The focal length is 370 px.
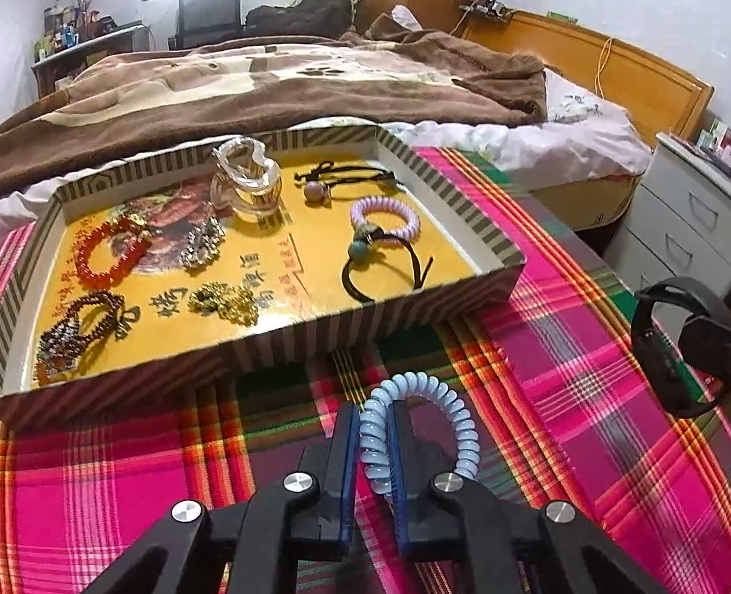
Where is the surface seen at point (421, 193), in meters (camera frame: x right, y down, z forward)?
(0.047, -0.088, 0.300)

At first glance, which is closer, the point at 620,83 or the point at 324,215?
the point at 324,215

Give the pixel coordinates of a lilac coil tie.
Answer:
(386, 218)

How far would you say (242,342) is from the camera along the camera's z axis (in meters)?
0.148

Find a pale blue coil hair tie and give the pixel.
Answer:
[427, 423]

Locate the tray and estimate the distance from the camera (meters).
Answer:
[439,304], 0.192 meters

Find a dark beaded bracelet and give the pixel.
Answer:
(78, 327)

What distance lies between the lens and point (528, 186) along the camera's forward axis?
0.694 meters

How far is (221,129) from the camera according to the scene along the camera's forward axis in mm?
507

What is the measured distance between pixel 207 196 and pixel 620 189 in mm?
999

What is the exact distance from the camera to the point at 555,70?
122.9 cm

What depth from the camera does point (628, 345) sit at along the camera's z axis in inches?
8.37

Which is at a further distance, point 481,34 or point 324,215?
point 481,34

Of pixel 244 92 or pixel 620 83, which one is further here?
pixel 620 83

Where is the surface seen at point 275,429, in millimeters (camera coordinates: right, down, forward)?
(-42, 60, 155)

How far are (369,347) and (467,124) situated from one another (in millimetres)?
685

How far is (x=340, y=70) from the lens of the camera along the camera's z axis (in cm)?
93.6

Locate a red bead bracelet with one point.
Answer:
(110, 250)

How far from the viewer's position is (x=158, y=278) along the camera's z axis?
0.208 meters

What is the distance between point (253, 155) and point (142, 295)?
0.460 feet

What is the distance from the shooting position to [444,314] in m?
0.202

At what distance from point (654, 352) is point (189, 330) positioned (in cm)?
23.7
